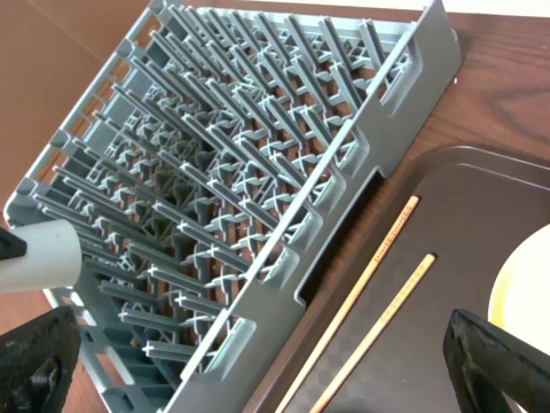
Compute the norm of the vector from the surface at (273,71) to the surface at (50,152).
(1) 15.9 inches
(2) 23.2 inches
1
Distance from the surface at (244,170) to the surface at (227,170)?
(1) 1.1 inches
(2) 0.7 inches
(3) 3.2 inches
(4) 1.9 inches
1
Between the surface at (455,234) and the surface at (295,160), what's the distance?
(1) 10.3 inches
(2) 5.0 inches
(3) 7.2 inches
3
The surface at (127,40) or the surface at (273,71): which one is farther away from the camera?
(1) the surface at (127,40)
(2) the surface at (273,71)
1
